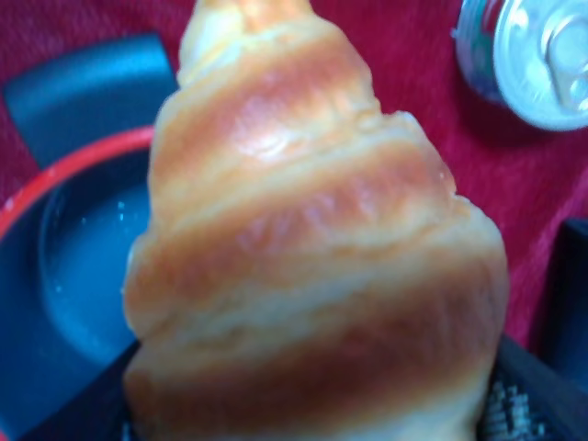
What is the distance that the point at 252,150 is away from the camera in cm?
8.8

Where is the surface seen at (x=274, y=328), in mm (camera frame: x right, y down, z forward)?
(-3, 14, 76)

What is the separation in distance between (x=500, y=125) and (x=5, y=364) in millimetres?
212

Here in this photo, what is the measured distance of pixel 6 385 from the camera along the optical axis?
18.0 centimetres

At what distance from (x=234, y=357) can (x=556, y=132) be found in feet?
0.731

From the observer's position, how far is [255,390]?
0.074 m

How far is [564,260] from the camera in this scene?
0.872 ft

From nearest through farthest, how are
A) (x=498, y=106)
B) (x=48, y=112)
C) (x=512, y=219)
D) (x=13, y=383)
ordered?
(x=48, y=112) → (x=13, y=383) → (x=498, y=106) → (x=512, y=219)

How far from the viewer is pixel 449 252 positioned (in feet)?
0.273

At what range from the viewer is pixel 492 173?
9.95 inches

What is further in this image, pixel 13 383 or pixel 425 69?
pixel 425 69

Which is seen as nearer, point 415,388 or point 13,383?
point 415,388

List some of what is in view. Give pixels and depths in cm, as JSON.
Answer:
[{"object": "croissant", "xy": [312, 258], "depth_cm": 8.0}]

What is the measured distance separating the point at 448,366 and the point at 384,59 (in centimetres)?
16.6

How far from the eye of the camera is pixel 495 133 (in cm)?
24.6

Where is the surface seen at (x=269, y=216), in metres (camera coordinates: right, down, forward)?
(-0.004, -0.001, 0.081)

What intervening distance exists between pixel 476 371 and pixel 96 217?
0.175 m

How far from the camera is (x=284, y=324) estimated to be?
76 millimetres
